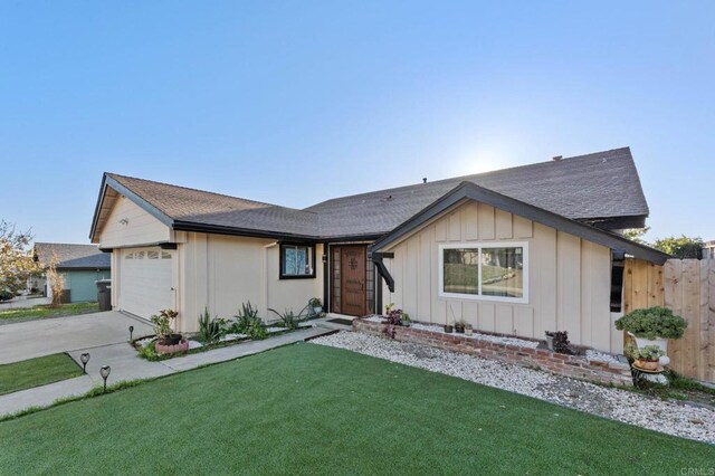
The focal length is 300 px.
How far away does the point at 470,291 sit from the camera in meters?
6.80

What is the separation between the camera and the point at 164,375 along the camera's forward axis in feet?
16.9

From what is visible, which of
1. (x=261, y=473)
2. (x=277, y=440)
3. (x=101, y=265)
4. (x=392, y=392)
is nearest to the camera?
(x=261, y=473)

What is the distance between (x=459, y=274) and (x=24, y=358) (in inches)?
375

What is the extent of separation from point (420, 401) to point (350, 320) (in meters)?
5.60

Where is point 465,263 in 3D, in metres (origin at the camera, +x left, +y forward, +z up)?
(-2.47, 6.90, -0.58)

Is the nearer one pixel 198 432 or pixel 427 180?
pixel 198 432

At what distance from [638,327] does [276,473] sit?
5.46 meters

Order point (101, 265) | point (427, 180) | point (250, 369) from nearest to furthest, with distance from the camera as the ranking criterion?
point (250, 369), point (427, 180), point (101, 265)

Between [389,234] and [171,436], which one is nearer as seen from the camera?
[171,436]

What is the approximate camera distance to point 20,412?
396cm

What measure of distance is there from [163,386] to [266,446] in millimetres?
2689

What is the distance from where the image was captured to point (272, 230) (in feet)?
29.5

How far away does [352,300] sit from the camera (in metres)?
9.71

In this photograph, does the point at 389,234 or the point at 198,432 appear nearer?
the point at 198,432

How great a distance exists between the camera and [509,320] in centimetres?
630

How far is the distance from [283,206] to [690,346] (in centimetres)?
1259

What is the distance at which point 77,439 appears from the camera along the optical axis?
327 centimetres

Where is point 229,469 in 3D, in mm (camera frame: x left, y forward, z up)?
(1157, 2727, -2097)

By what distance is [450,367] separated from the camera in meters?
5.39

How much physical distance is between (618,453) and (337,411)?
2886mm

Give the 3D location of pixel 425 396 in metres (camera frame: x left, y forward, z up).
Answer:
(-0.94, 4.18, -2.19)

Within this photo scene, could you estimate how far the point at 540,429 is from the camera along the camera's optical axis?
10.8 feet
